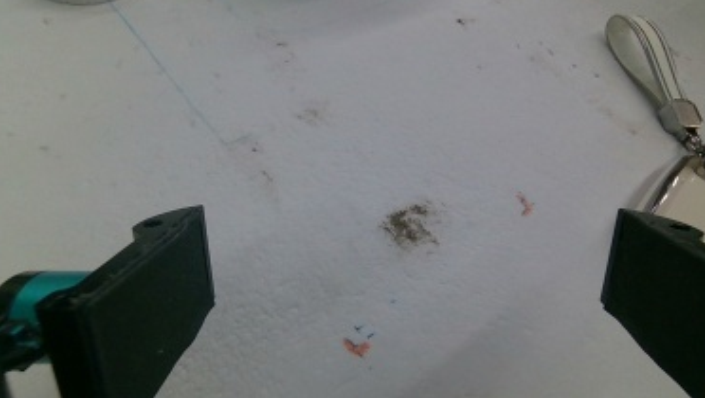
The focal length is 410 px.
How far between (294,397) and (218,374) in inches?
1.00

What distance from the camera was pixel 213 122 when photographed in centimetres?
19.1

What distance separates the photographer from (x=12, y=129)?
0.178 meters

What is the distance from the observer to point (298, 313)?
0.146 m

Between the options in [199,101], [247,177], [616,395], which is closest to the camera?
[616,395]

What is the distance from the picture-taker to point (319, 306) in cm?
14.8

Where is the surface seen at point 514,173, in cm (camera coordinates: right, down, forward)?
(7.7, -1.2, 19.2)

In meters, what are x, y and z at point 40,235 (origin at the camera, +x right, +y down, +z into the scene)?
(-0.114, 0.014, 0.153)

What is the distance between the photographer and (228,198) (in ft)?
0.557

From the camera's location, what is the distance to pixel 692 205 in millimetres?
177

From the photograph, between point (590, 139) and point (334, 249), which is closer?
point (334, 249)

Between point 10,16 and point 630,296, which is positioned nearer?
point 630,296

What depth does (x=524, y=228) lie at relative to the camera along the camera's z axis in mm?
175

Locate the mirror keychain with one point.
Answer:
(688, 177)

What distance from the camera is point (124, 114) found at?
189 millimetres

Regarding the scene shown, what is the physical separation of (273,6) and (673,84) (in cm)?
23.2

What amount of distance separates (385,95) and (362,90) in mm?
12
